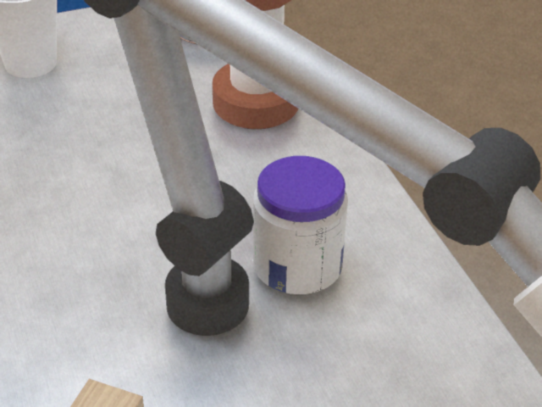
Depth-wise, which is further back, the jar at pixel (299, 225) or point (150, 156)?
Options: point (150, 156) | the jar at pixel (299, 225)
point (150, 156)
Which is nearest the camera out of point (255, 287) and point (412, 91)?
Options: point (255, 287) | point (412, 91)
point (255, 287)
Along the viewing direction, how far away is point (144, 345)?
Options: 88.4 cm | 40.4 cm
88.4 cm
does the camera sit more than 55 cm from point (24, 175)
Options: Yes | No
Yes
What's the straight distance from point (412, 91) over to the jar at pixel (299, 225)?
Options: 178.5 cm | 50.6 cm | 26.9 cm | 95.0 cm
178.5 cm
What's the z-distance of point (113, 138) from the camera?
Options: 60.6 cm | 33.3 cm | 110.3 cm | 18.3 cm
110.3 cm
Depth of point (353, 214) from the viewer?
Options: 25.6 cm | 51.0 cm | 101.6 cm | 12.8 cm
101.6 cm
